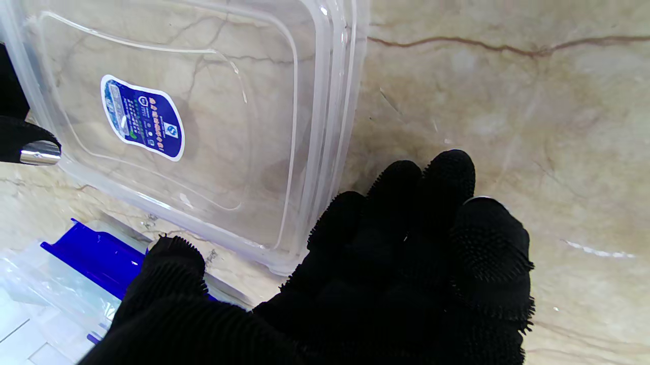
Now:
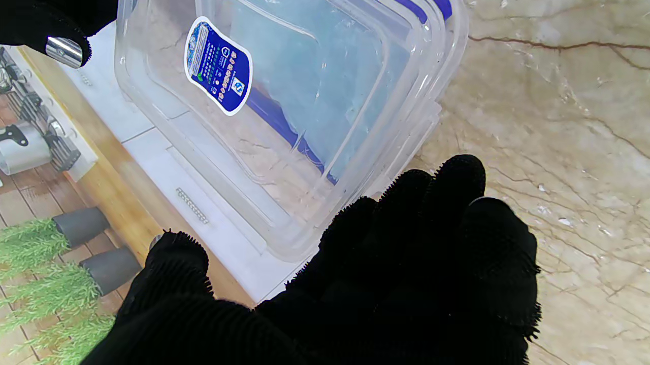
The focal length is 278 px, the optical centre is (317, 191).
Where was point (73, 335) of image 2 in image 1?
out of view
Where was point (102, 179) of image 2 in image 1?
out of view
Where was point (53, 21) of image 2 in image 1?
moved
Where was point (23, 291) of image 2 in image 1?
out of view
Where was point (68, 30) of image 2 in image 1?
moved
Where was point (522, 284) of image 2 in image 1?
on the gripper
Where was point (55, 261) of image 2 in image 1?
out of view
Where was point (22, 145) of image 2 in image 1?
out of view
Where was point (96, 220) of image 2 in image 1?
out of view
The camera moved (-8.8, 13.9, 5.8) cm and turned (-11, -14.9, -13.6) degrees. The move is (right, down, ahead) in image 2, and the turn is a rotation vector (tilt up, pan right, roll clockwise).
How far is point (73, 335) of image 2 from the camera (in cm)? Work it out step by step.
Match in image 1: out of view, so can't triangulate
Depth by eye ≈ 28.3 cm
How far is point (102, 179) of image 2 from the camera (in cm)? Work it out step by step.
Match in image 1: out of view, so can't triangulate
Depth by eye ≈ 41.7 cm
